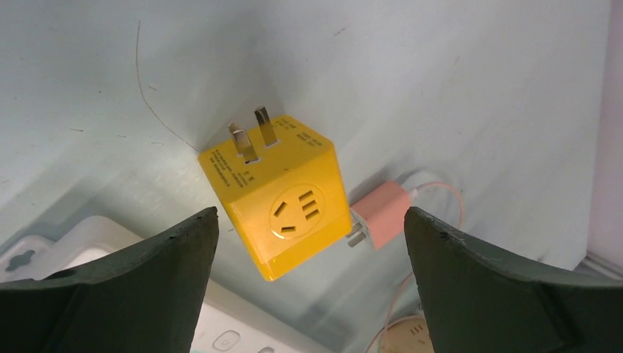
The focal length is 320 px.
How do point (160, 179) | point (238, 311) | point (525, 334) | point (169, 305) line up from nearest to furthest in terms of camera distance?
point (525, 334) < point (169, 305) < point (160, 179) < point (238, 311)

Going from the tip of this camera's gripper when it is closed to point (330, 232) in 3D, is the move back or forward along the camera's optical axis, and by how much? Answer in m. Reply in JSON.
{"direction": "forward", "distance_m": 0.025}

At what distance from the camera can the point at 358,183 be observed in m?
0.25

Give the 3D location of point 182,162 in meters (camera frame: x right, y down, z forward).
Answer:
(-0.074, -0.008, 0.178)

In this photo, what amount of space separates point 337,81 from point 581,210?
2.013ft

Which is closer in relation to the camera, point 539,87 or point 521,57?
point 521,57

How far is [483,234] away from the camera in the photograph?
1.334 feet

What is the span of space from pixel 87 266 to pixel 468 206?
364mm

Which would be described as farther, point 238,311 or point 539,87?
point 539,87

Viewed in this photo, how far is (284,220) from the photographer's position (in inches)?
6.08

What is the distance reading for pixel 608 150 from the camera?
478mm

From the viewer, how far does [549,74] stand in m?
0.33

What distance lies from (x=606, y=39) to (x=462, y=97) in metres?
0.24

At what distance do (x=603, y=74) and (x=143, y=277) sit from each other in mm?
537

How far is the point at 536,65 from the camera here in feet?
1.03

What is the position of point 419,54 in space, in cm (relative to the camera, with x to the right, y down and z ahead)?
(7.7, -9.0, 23.2)

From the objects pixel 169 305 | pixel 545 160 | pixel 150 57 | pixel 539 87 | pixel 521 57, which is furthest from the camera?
pixel 545 160

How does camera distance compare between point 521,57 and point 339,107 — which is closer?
point 339,107

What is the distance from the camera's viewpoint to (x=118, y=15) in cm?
13.7

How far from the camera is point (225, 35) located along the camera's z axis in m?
0.16

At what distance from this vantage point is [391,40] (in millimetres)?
215

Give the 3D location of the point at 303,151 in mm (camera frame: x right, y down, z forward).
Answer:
(-5, -13, 154)

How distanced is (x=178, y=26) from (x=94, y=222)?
0.11 meters

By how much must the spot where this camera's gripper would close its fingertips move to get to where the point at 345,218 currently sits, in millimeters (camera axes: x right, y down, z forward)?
(19, 4, 27)

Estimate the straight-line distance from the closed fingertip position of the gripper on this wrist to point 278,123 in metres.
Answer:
0.06

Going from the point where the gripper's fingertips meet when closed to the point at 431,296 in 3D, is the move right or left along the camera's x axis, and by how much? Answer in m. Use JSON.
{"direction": "right", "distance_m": 0.045}

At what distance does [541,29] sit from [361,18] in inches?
8.31
